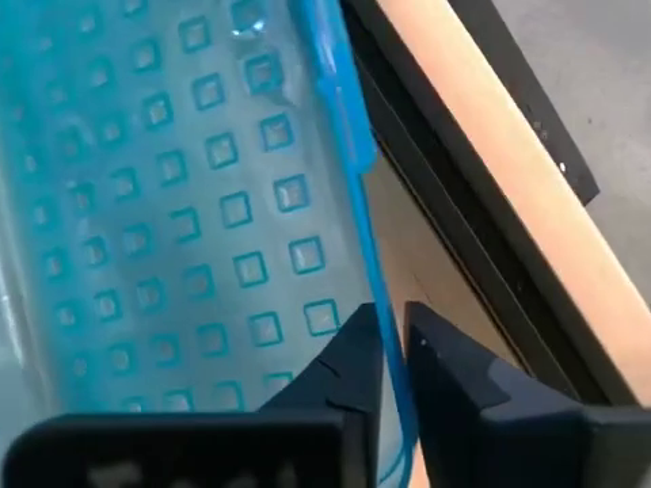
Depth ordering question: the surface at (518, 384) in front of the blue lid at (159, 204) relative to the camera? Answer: Yes
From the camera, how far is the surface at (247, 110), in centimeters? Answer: 13.8 cm
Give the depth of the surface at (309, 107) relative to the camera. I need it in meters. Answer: 0.133 m
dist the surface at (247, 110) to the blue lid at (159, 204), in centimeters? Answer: 4.2 cm
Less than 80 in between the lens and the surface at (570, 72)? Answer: Yes
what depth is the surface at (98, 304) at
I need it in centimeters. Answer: 15.5 cm
